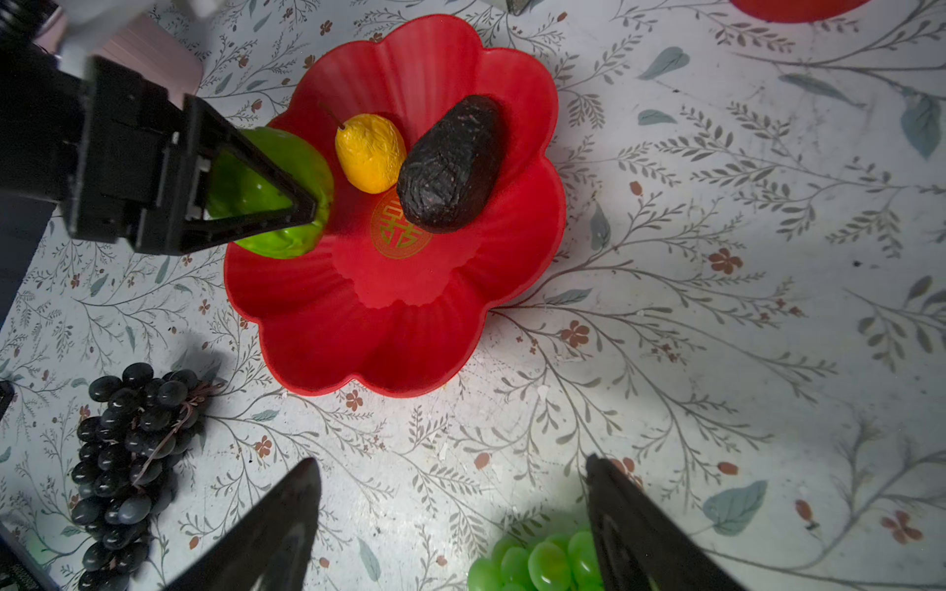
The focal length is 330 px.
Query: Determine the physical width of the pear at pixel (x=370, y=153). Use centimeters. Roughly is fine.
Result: 5 cm.
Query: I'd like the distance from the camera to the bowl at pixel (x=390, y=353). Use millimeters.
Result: 213 mm.
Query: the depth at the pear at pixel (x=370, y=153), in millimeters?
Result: 236 mm.
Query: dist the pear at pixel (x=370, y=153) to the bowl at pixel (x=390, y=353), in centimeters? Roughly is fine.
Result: 13 cm.
